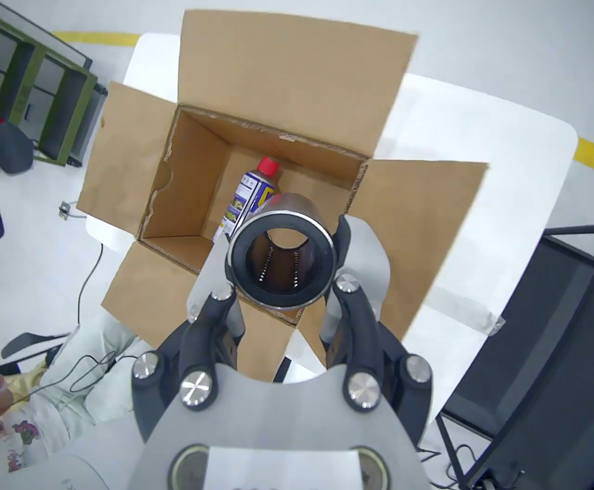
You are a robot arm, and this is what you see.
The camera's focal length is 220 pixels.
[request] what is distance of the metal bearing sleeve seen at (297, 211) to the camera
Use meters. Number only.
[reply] 0.096
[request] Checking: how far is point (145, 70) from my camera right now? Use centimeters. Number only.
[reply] 54.6
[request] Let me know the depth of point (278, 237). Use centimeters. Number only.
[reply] 44.9
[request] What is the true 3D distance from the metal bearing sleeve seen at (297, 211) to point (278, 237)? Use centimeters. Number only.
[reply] 35.5
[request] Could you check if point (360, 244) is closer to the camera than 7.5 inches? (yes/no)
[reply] yes
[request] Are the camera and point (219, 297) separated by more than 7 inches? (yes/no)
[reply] no
